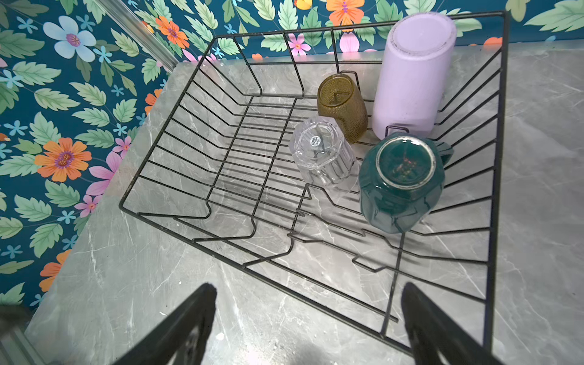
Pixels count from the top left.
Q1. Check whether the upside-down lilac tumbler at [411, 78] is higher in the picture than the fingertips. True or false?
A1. True.

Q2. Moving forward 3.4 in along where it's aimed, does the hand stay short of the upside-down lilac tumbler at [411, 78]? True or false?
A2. true

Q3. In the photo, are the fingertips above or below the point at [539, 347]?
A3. In the photo, the fingertips are above the point at [539, 347].

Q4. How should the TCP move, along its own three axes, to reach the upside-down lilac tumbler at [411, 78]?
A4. Go 4.2 in to the right, 3.0 in up and 6.3 in forward.

